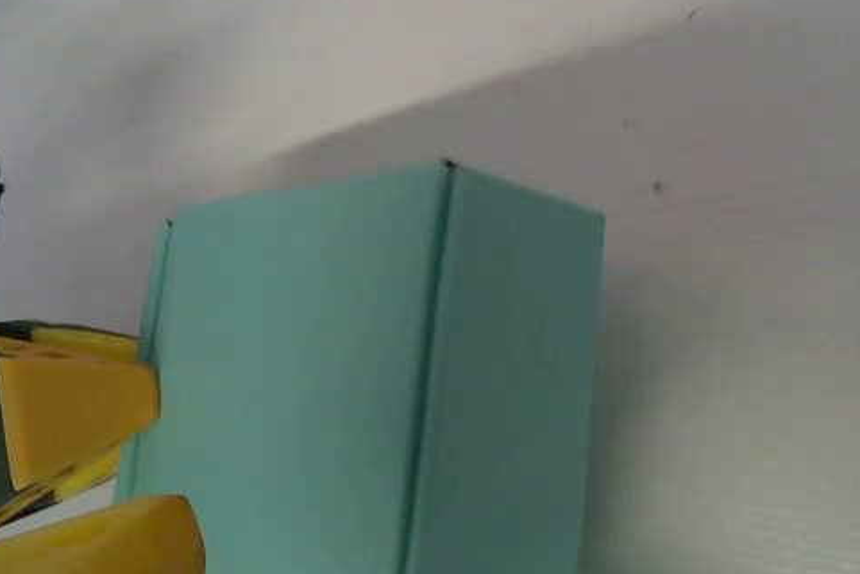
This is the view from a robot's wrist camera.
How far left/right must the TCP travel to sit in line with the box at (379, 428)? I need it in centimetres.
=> It comes to 2.3 centimetres to the left.
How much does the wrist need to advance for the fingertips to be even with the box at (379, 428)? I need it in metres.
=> I'd say 0.016 metres.
